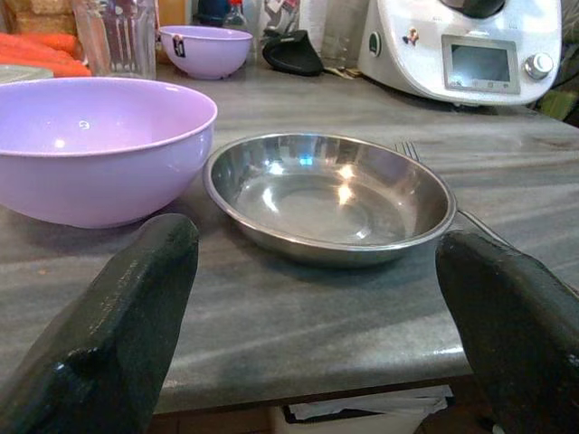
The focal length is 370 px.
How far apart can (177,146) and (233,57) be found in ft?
1.376

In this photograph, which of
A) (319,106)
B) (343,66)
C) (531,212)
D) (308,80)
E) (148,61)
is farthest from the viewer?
(343,66)

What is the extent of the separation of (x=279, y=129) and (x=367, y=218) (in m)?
0.185

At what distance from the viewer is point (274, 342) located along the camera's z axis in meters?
0.163

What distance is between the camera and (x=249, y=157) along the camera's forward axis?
0.851 ft

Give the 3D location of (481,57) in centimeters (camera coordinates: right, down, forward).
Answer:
(27.8, -23.2, 52.9)

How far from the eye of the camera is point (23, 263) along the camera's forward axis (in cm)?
18.9

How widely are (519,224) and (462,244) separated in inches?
8.82

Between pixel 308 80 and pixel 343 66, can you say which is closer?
pixel 308 80

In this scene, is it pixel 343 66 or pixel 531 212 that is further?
pixel 343 66

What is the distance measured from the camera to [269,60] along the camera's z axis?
0.650 m

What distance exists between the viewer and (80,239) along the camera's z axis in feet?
0.678

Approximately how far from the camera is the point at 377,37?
0.549 metres

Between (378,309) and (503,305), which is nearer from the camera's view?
(503,305)

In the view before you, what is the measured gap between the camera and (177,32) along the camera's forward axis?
574 mm

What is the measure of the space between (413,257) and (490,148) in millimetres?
264

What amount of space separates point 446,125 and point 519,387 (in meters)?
0.462

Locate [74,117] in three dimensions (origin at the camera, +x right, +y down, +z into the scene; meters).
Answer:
(-0.146, -0.067, 0.247)

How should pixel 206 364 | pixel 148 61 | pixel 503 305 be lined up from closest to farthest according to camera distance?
1. pixel 503 305
2. pixel 206 364
3. pixel 148 61

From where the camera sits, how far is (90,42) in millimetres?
370

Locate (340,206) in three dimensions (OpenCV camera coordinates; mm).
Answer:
(35, -7, 259)

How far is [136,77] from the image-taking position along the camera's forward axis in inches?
15.59

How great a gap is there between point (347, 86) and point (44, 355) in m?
0.615
